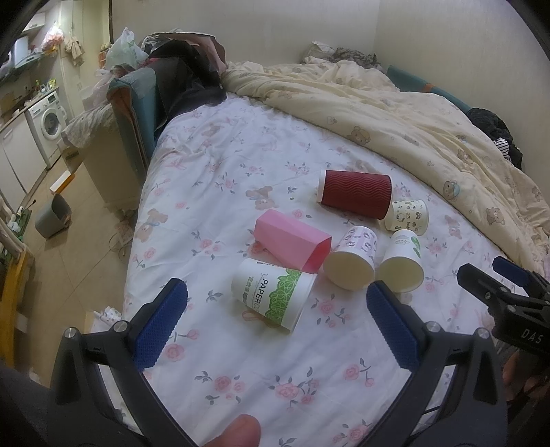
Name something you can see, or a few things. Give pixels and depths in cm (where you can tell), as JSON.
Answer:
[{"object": "pink-patterned cup", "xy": [352, 261], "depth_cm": 24.2}, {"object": "floral bed sheet", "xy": [213, 172], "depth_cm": 40.4}, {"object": "washing machine", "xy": [46, 120]}, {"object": "grey bin", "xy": [52, 217]}, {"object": "pink angular cup", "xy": [292, 237], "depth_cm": 25.5}]

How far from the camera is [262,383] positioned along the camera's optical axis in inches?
7.01

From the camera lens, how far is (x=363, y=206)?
33.8 centimetres

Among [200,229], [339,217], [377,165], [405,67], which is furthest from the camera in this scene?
[405,67]

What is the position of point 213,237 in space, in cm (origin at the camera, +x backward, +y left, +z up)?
(-31.1, 9.5, -2.5)

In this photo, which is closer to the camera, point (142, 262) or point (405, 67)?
point (142, 262)

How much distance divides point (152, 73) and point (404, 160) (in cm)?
70.9

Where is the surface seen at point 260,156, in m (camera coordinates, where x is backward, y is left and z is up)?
(-0.458, 0.036, 0.143)

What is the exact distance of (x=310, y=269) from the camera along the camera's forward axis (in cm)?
25.6

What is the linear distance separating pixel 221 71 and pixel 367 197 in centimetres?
97.8

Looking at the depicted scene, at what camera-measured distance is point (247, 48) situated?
112.8 cm

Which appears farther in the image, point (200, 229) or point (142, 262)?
point (200, 229)

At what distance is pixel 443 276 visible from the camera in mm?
279

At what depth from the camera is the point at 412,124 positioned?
1.970 feet

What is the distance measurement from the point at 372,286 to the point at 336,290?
182mm

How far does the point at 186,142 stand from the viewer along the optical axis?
463mm

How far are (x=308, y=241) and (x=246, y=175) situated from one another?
0.741 ft

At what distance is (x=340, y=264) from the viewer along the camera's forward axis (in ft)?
0.837
